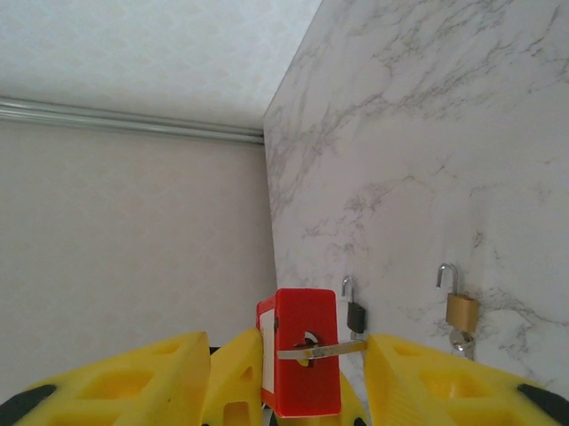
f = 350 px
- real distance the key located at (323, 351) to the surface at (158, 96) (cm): 72.6
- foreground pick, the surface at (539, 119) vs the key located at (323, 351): key located at (323, 351)
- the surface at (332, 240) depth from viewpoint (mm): 483
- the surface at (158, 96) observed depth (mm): 713
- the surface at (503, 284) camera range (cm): 24.7
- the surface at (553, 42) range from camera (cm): 22.2
